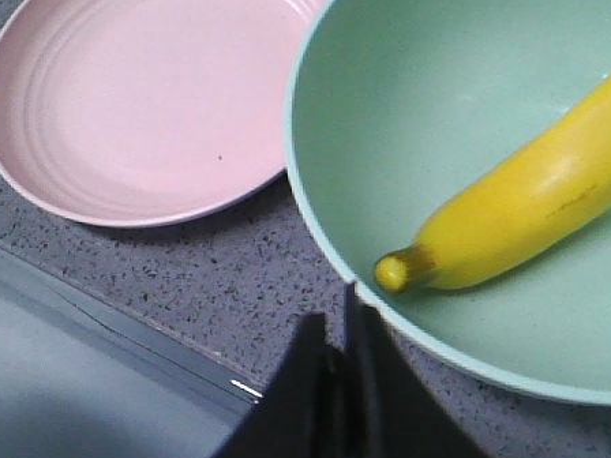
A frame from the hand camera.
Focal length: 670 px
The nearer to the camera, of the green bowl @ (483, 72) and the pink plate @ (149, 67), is the green bowl.
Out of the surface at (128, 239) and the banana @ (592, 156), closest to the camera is the banana @ (592, 156).
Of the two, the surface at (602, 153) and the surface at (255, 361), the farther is the surface at (255, 361).
